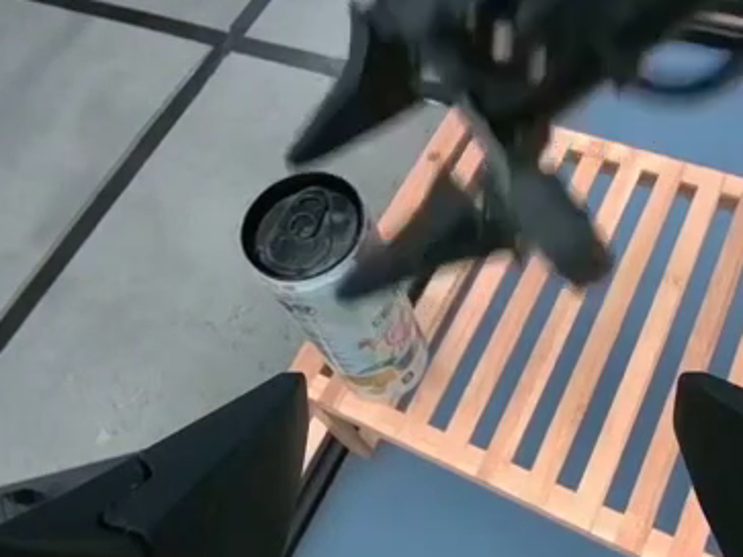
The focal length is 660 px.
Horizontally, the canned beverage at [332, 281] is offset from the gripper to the left.
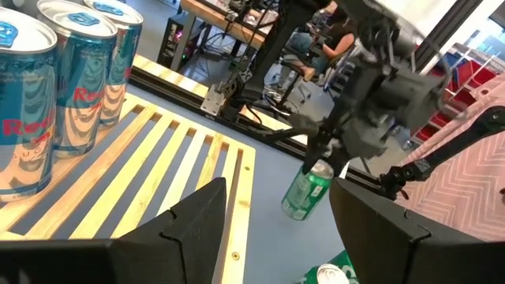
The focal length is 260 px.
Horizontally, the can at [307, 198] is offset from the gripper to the right.
